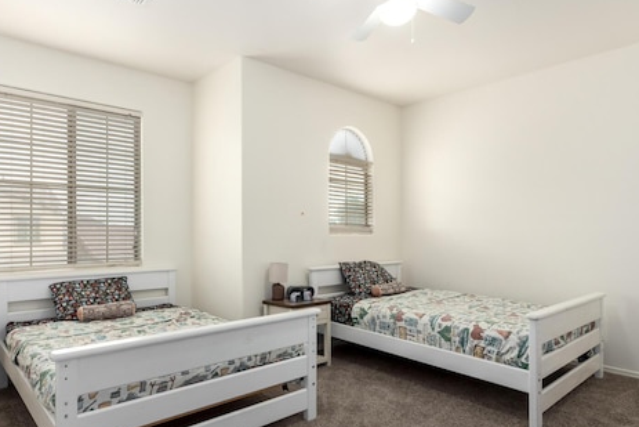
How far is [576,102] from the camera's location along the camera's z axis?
13.5 feet

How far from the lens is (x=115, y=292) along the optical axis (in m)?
3.51

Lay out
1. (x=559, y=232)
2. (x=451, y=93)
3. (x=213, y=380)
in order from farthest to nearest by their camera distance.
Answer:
(x=451, y=93) > (x=559, y=232) > (x=213, y=380)

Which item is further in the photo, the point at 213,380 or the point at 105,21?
the point at 105,21

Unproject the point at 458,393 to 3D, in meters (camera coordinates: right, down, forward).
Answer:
(1.05, 1.36, 3.26)

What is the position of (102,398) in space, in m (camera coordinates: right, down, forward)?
(-1.00, 0.85, 1.87)

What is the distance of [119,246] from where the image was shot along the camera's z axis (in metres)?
3.91

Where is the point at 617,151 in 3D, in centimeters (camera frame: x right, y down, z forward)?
(255, -53, 390)

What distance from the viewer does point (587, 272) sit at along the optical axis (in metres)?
4.01

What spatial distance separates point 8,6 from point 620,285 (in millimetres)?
5224

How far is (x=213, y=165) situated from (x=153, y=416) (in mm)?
2621

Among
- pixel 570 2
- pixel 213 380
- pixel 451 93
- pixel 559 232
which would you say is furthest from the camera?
pixel 451 93

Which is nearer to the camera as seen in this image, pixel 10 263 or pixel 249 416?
pixel 249 416

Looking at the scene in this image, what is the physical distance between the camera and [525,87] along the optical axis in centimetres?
445

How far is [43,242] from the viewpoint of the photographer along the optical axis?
136 inches

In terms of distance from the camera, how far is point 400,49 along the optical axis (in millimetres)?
3824

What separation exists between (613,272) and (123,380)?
3970mm

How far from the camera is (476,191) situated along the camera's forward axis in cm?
479

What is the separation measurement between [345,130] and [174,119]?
75.3 inches

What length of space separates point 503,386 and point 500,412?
0.22 m

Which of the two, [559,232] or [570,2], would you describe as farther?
[559,232]

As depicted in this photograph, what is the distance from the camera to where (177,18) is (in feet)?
10.4

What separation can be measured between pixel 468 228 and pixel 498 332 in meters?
2.02
